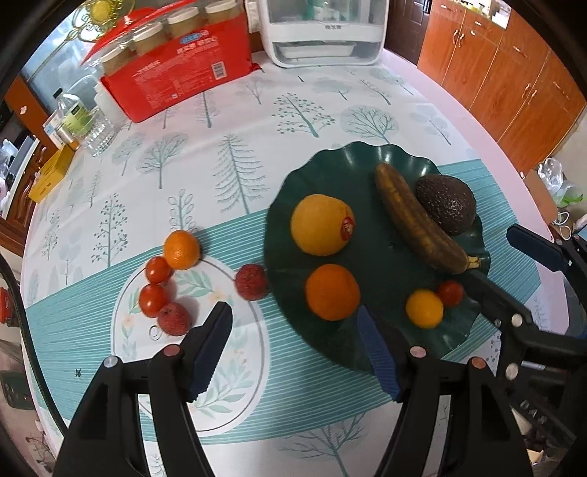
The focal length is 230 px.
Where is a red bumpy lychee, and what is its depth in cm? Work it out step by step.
Pixel: (250, 281)
Endpoints: (246, 264), (255, 300)
Span in the image = √((255 − 246)² + (300 − 264)²) = 37 px
True span ≈ 3.3 cm
Depth = focal length × true span ÷ span in the image = 230 × 3.3 ÷ 37 = 20.5 cm
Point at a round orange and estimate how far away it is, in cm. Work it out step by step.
Pixel: (332, 292)
Endpoints: (328, 264), (336, 320)
Span in the image = √((336 − 328)² + (320 − 264)²) = 57 px
True span ≈ 4.4 cm
Depth = focal length × true span ÷ span in the image = 230 × 4.4 ÷ 57 = 17.8 cm
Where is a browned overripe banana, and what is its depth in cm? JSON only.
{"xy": [416, 219], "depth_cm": 18.4}
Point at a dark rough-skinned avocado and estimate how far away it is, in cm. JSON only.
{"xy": [446, 203], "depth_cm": 17.6}
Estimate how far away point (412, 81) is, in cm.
34.3
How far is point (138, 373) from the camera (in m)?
0.063
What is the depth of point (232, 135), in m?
0.291
